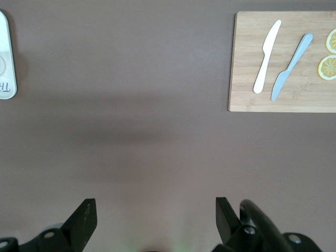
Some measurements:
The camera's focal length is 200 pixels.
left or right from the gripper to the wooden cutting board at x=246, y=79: right
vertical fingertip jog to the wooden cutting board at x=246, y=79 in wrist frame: 13.9cm up
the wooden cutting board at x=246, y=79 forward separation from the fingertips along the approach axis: 36.6cm
